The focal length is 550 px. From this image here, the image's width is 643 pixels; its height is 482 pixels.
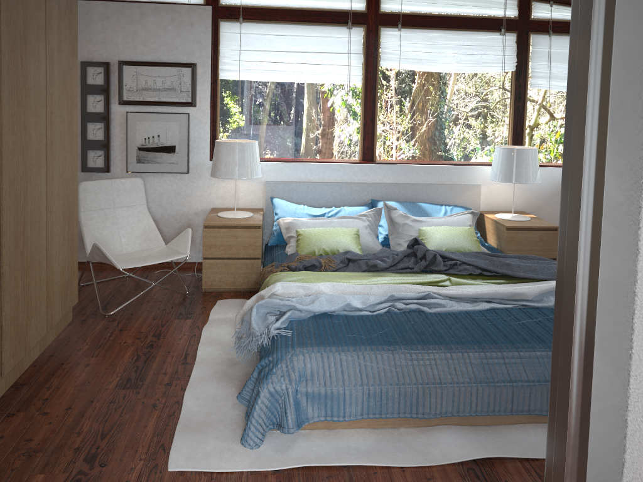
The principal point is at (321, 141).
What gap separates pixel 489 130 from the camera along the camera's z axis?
4.94m

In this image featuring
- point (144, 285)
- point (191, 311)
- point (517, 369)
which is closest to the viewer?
point (517, 369)

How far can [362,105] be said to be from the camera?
479 centimetres

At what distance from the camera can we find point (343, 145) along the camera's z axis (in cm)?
482

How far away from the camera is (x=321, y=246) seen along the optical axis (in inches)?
151

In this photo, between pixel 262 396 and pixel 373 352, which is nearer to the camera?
pixel 262 396

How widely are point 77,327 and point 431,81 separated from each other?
132 inches

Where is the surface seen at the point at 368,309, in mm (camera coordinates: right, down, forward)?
(251, 891, 2903)

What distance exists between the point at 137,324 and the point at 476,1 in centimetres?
373

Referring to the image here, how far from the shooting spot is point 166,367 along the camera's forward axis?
2876mm

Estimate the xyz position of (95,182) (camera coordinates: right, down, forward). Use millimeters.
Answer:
(-1651, 298, 4007)

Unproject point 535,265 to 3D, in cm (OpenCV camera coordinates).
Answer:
(132, 76, 338)

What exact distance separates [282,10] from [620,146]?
4.26m

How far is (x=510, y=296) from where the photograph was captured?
3.06 m

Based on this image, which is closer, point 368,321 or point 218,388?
point 218,388

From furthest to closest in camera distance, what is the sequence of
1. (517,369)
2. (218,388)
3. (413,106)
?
(413,106) > (218,388) > (517,369)

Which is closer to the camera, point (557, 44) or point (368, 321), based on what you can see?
point (368, 321)

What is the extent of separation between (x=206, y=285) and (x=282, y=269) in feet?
2.57

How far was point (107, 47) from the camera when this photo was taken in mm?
4452

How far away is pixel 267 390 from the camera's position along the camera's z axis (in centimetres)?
228

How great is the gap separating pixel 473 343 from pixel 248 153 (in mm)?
2204

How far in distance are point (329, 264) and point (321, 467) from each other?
1464 millimetres

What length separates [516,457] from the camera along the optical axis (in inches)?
85.9
